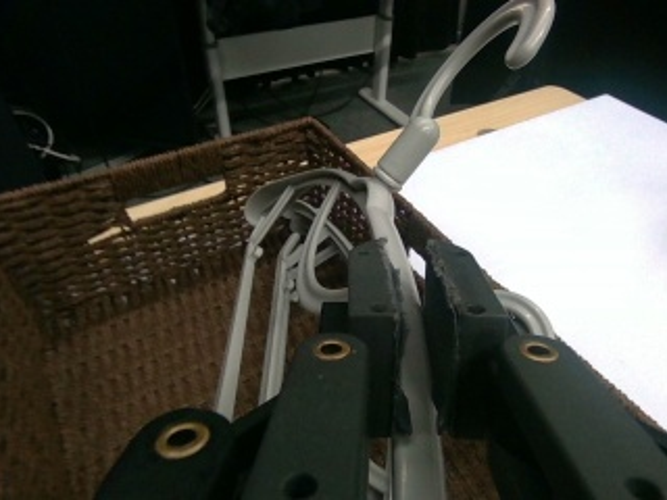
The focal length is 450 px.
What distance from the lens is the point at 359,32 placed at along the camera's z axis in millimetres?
1947

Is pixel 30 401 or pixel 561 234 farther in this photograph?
pixel 561 234

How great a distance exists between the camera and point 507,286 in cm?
42.7

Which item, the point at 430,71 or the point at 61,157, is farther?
the point at 430,71

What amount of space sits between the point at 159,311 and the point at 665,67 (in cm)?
105.6

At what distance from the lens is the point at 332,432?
0.055 metres

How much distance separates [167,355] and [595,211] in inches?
18.89

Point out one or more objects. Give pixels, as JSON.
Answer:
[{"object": "grey hanger", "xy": [382, 213]}]

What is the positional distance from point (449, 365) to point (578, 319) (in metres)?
0.383

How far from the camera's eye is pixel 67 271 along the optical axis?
1.195ft

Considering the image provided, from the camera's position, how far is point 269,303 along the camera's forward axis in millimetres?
391

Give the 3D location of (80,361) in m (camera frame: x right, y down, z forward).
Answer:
(-0.189, 0.084, 0.352)

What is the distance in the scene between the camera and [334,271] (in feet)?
1.298

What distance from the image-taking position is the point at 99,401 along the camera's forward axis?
32.9cm

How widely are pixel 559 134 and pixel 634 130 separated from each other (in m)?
0.128

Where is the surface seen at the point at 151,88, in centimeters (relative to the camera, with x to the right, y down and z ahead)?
(-58.1, -51.7, 149.0)

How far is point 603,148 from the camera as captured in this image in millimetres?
614

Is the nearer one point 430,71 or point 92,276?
point 92,276
